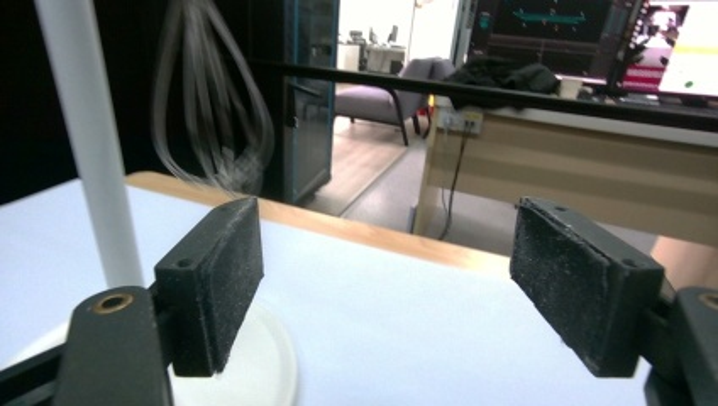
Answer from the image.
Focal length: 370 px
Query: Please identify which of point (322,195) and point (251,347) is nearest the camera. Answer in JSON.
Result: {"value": "point (251,347)"}
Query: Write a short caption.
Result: A robot gripper hovers over a white tabletop with a whisk hanging nearby and an office in the background.
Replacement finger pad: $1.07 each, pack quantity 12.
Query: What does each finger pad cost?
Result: $1.07
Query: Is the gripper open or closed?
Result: The gripper is open, with a wide gap between its two jaws.
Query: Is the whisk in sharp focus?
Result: No, the whisk looks blurred.
